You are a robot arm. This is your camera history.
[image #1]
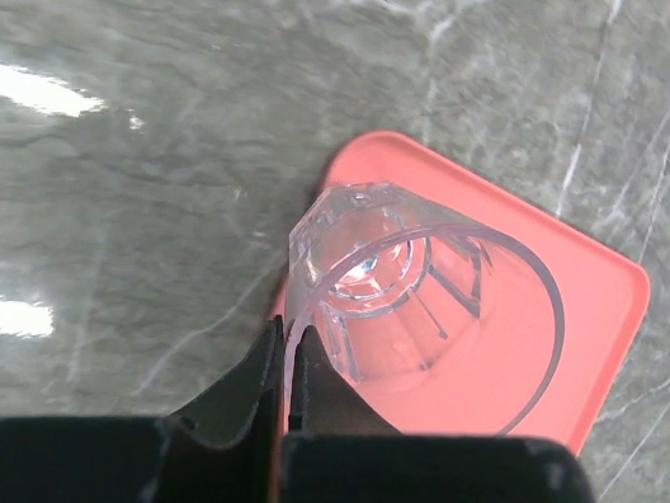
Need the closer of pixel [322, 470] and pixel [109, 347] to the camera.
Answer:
Should be pixel [322, 470].
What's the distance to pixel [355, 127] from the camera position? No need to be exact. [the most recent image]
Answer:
Maybe 28 centimeters.
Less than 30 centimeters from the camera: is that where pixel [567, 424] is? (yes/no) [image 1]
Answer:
No.
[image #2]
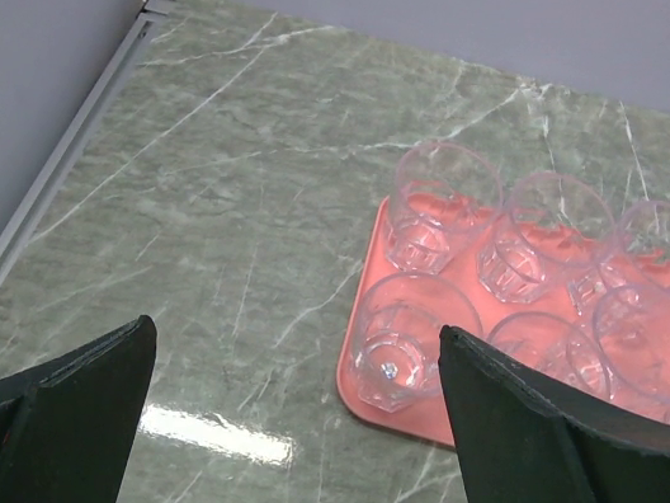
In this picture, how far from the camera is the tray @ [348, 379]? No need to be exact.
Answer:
Roughly 38 centimeters.
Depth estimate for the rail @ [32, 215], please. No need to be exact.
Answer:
44 centimeters or so.
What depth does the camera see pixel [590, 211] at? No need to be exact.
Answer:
The depth is 51 centimeters.
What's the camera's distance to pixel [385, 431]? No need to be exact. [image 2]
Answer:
Looks like 37 centimeters.
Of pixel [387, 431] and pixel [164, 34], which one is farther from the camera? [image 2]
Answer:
The more distant is pixel [164, 34].
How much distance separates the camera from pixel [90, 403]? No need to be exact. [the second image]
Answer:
10 centimeters from the camera.
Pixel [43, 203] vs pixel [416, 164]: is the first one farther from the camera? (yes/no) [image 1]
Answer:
No.
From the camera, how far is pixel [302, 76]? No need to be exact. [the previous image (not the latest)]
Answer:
Roughly 26 centimeters from the viewpoint.
